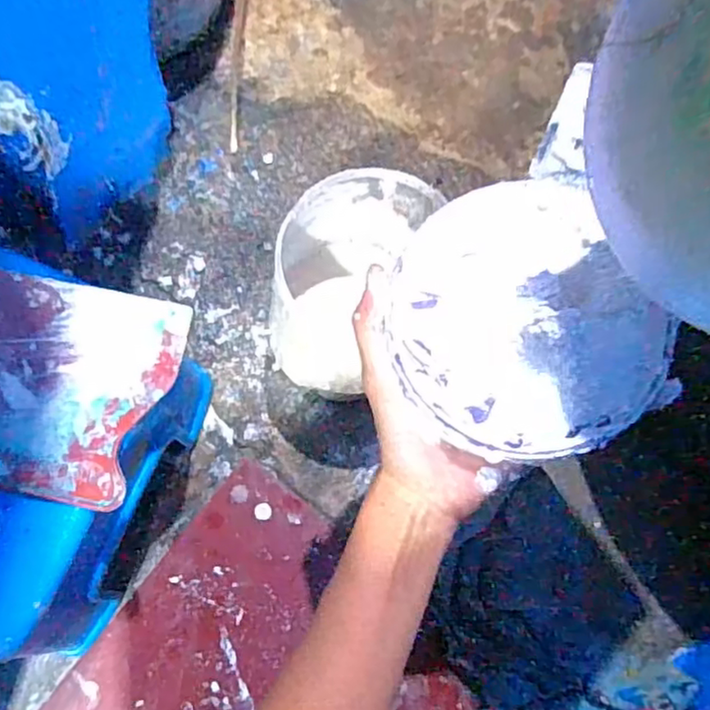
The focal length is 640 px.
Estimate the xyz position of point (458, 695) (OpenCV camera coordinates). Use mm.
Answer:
(91, 299, 540)

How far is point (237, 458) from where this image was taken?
56.5cm

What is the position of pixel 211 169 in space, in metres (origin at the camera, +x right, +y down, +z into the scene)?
(-0.143, -0.170, 0.650)

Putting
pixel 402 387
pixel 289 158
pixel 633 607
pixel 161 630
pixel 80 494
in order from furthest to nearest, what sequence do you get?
pixel 289 158
pixel 633 607
pixel 161 630
pixel 80 494
pixel 402 387

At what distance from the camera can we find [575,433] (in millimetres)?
344

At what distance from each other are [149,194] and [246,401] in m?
0.215

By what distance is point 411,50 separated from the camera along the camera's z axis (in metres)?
0.741

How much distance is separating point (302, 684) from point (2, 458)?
24.7 cm

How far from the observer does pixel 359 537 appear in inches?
13.51

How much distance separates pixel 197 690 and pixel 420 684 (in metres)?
0.197

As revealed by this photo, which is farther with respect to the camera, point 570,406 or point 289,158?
point 289,158

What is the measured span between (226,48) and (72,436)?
1.528ft

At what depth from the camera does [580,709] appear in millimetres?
539

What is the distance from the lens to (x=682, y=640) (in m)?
0.570

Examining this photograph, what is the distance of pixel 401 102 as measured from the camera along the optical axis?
0.720 m

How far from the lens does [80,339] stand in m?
0.420

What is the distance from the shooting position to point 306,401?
1.917 ft

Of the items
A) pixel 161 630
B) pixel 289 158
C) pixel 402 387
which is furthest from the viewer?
pixel 289 158

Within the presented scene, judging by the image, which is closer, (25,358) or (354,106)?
(25,358)

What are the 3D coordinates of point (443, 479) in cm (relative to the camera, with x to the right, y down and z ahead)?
(4.4, 6.8, 34.4)

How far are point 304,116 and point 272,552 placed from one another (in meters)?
0.426

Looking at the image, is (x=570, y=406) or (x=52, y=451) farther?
(x=52, y=451)

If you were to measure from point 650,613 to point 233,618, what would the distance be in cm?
36.0
